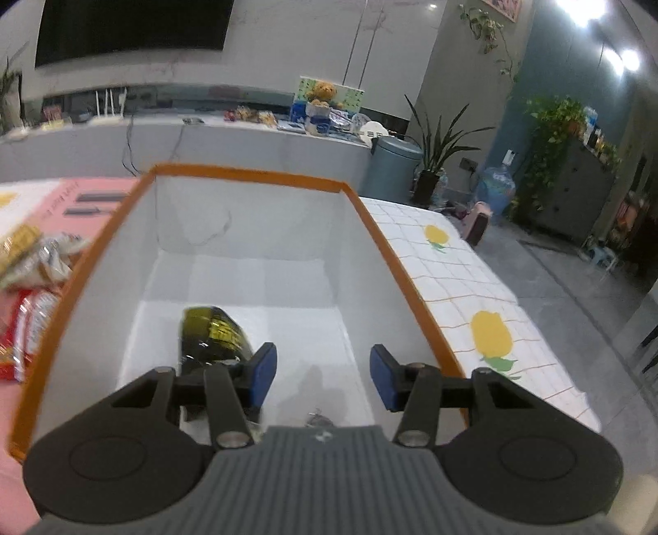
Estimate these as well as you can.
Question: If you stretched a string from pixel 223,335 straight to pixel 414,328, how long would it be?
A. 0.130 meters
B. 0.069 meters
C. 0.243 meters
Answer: A

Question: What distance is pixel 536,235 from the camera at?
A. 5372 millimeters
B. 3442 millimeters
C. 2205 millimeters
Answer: C

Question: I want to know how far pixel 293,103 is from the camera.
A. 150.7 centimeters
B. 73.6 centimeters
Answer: A

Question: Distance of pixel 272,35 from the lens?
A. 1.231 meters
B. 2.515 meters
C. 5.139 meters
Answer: A

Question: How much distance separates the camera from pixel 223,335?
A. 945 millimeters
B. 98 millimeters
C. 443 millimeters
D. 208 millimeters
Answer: D

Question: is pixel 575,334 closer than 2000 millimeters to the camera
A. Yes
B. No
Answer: A

